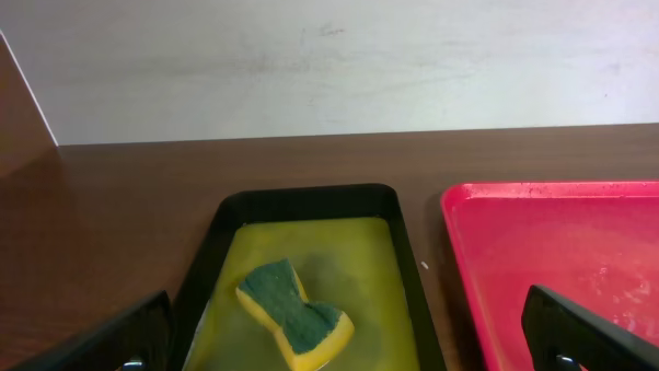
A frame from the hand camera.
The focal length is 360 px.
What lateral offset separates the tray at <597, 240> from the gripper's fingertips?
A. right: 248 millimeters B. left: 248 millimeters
A. right: 248 millimeters
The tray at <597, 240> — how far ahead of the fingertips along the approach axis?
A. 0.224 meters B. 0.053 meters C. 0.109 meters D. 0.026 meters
A. 0.224 meters
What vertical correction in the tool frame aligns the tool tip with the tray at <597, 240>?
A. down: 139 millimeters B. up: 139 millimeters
A. down: 139 millimeters
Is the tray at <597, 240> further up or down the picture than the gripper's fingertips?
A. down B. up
B. up
